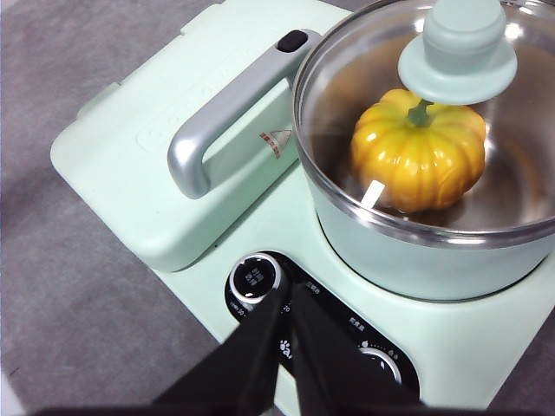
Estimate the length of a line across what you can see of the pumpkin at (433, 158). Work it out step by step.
Real span ≈ 7.8 cm
Opposite edges: (353, 136), (481, 172)
Span in pixels = sqrt((481 - 353)^2 + (172 - 136)^2) = 133 px
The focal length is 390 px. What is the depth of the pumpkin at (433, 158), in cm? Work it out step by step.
Distance = focal length * real span / span in pixels = 390 * 7.8 / 133 = 22.9 cm
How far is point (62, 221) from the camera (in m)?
0.397
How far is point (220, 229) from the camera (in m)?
0.275
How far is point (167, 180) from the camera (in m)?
0.275
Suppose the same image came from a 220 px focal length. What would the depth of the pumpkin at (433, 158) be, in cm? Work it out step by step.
Distance = focal length * real span / span in pixels = 220 * 7.8 / 133 = 12.9 cm
